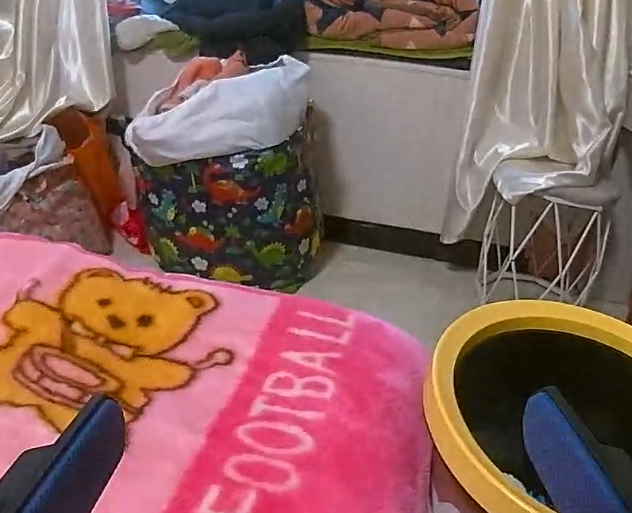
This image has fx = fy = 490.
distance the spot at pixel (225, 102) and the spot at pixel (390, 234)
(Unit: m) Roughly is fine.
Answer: about 0.7 metres
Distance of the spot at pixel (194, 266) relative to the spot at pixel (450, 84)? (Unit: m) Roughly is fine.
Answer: about 0.9 metres
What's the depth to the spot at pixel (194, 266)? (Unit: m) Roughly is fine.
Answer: about 1.3 metres
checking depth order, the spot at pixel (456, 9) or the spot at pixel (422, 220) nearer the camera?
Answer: the spot at pixel (456, 9)
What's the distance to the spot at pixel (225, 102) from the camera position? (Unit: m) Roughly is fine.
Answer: about 1.1 metres
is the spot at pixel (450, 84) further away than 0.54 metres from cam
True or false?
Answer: true
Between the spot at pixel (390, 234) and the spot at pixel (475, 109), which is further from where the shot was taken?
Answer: the spot at pixel (390, 234)
